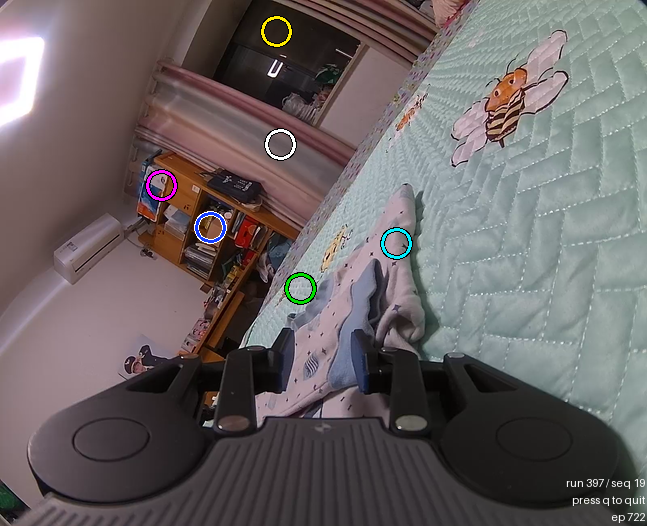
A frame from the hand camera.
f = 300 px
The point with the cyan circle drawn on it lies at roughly 0.2m from the camera.
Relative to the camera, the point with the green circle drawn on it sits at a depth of 0.6m.
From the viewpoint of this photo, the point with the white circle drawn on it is 2.3m away.
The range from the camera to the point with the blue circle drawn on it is 2.5m.
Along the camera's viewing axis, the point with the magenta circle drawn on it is 2.4m out.
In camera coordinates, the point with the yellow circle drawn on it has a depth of 2.4m.
